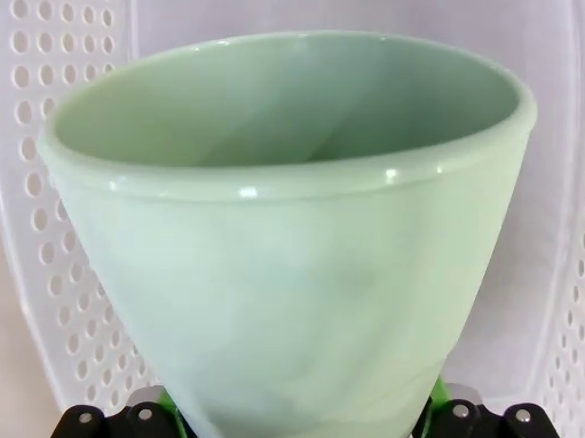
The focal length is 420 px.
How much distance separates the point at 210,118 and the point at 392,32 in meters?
0.085

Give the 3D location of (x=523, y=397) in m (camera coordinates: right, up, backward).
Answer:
(0.121, -0.094, -0.180)

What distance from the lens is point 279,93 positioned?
110 mm

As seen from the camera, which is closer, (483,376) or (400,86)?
(400,86)

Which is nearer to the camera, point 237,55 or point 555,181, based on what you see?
point 237,55

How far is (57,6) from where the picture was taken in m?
0.120

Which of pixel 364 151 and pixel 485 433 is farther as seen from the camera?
pixel 364 151

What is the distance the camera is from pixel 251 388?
0.211 feet

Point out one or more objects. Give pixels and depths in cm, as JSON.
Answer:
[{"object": "cup", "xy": [289, 247], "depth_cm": 4.6}]

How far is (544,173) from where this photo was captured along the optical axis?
0.492 feet

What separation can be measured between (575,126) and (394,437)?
0.142 m

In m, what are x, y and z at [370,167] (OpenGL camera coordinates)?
(0.008, 0.005, -0.043)

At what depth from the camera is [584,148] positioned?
144 mm

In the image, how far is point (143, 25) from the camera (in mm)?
162

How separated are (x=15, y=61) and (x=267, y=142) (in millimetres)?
87

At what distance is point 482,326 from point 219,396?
5.79 inches

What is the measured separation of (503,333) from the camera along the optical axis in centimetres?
17.3

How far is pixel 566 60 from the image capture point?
13.5 cm
